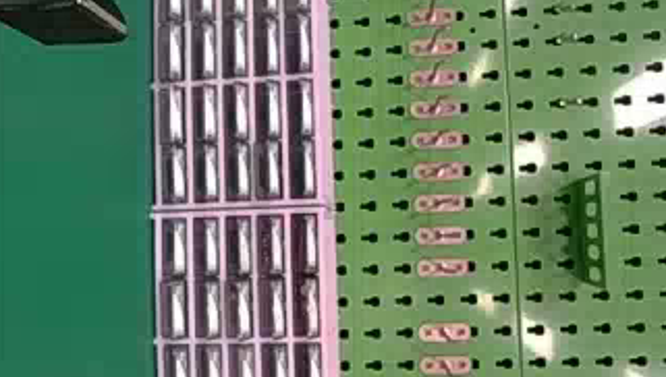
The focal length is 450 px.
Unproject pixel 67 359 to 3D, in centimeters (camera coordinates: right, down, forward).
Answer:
(-25.2, 16.3, 42.1)

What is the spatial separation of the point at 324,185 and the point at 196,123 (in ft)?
0.60

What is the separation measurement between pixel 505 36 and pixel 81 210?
63.6cm

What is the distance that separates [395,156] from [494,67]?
0.21 m

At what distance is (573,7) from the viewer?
70.0cm

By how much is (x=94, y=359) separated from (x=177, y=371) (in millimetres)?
123

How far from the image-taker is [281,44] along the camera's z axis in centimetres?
58.2

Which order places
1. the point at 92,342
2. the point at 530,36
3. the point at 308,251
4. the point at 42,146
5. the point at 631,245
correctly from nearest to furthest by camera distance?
the point at 42,146
the point at 92,342
the point at 308,251
the point at 631,245
the point at 530,36

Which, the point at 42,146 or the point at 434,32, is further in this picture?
the point at 434,32

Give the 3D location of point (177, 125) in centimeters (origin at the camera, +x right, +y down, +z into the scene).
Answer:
(-19.9, -8.0, 58.5)

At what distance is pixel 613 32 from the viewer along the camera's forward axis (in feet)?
2.26

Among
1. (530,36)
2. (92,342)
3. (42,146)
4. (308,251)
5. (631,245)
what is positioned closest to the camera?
(42,146)

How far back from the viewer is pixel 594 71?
69.6 centimetres

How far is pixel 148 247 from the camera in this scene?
56.6cm

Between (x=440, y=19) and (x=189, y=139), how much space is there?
0.43 metres

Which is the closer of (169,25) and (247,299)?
(247,299)

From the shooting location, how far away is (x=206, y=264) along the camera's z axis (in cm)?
56.5

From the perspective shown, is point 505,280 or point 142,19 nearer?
point 142,19

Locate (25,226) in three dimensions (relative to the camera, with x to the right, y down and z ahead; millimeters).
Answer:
(-264, 33, 389)

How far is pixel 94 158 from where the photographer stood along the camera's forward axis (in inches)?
18.95

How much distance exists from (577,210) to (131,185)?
24.40 inches

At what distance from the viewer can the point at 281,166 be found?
22.30 inches

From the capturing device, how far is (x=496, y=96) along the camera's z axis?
0.70m
